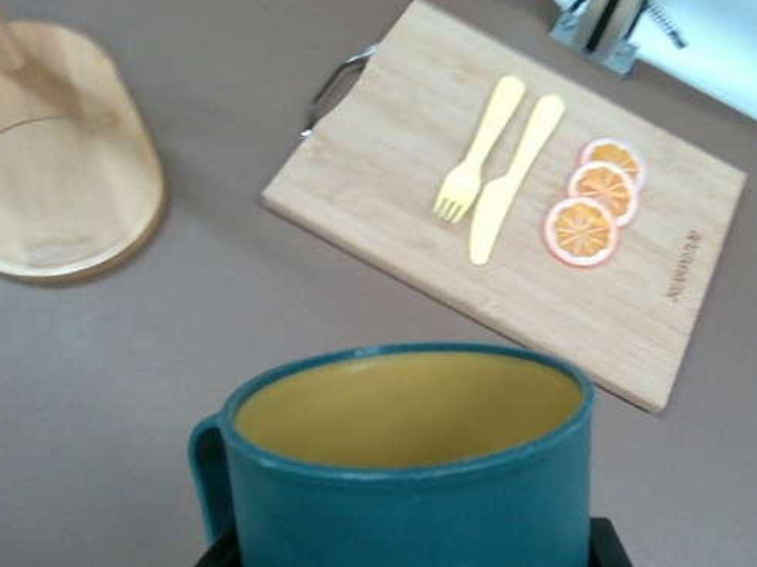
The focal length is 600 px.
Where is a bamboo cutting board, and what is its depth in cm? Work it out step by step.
Pixel: (358, 185)
Endpoints: (341, 102), (702, 296)
Size in pixels = sqrt((702 - 341)^2 + (296 - 102)^2) = 410 px
Physical size ≈ 32.1 cm
Distance from the camera = focal length * physical size / size in pixels = 600 * 32.1 / 410 = 47.0 cm
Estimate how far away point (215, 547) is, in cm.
13.5
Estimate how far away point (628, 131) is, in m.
0.510
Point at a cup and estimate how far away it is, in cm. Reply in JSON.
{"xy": [403, 486], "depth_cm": 9.7}
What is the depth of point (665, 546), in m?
0.407
